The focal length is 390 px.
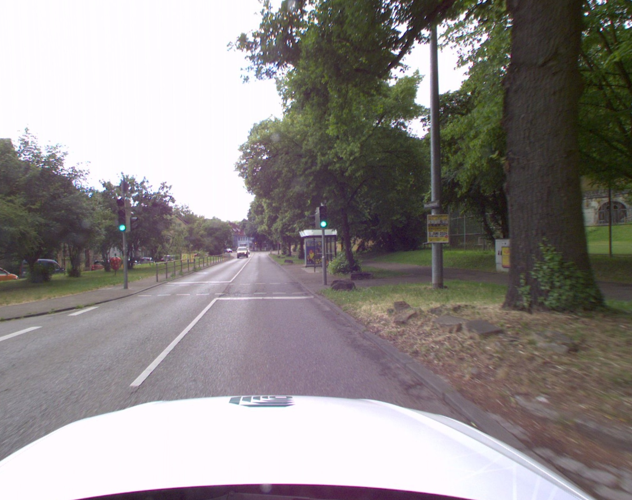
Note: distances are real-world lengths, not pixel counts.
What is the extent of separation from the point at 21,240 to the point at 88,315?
7305 mm

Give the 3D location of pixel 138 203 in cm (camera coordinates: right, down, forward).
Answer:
(-1345, -350, 2751)

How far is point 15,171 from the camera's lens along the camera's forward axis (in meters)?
15.6

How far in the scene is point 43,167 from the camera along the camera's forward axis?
17.0 meters

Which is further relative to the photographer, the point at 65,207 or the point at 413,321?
the point at 65,207

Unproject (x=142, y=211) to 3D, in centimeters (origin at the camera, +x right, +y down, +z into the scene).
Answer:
(-1316, -290, 2760)

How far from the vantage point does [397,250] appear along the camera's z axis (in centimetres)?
4243

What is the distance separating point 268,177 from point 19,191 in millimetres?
11590

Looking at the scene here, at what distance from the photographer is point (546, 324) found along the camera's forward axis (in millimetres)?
5324

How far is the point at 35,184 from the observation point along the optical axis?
15814mm

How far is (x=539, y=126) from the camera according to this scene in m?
5.67

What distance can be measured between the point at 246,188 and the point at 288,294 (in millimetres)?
8248

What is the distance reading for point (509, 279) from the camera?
6.20 meters

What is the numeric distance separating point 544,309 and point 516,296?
15.1 inches

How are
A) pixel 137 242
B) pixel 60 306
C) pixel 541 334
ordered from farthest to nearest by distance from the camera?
pixel 137 242, pixel 60 306, pixel 541 334

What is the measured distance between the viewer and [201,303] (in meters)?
11.4

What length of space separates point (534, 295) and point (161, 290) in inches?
534

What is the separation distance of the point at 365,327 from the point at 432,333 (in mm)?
1525

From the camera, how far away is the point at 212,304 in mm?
11137

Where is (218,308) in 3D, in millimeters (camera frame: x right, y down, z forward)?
(-2695, 1572, 10206)

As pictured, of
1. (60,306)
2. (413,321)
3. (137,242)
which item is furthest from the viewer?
(137,242)

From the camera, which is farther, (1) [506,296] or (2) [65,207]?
(2) [65,207]

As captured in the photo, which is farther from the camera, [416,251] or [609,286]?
[416,251]
